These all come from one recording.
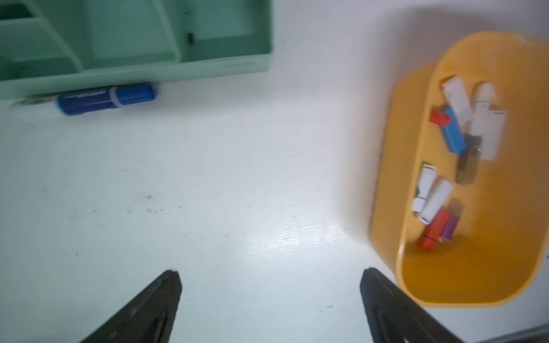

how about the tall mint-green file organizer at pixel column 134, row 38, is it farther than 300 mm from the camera no
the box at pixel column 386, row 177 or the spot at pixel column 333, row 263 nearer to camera the box at pixel column 386, row 177
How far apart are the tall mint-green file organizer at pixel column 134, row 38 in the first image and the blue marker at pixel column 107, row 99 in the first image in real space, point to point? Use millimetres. 59 mm
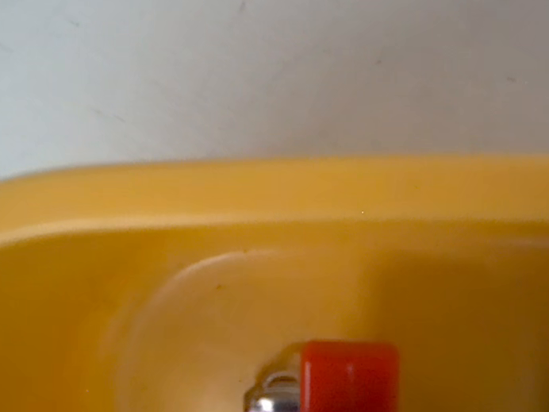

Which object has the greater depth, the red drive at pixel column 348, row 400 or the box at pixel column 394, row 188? the red drive
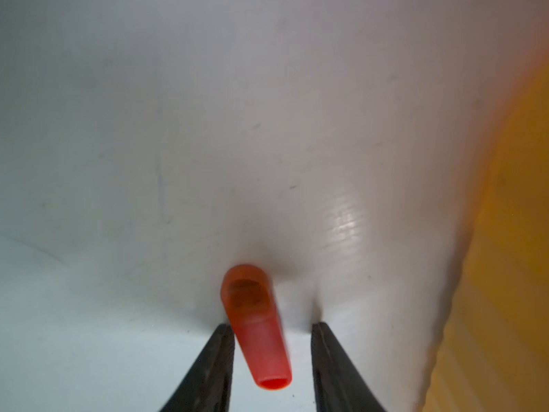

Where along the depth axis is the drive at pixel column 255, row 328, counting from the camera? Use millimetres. 85 mm
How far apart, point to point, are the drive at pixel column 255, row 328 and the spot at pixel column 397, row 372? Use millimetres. 81 mm
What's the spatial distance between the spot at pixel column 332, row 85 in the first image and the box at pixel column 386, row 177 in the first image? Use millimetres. 115 mm
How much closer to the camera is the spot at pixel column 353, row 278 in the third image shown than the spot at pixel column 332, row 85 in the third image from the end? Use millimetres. 132 mm
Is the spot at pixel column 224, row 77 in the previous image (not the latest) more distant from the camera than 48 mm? yes
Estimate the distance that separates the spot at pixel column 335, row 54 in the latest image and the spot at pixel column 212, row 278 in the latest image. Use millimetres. 76 mm
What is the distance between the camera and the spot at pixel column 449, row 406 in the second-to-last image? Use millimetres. 109 mm
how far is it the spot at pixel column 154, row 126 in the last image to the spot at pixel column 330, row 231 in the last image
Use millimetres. 59 mm
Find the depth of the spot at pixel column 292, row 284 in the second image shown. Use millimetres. 111 mm
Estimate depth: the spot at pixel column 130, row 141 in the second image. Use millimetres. 114 mm
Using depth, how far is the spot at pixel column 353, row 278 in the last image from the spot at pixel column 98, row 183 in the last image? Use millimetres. 89 mm
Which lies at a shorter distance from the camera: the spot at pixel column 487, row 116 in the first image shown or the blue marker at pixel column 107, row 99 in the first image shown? the blue marker at pixel column 107, row 99 in the first image shown
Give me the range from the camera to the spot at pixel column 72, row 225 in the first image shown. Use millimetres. 216 mm
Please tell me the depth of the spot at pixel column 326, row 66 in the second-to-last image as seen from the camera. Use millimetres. 107 mm
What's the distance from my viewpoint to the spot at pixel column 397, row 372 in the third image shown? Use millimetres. 113 mm
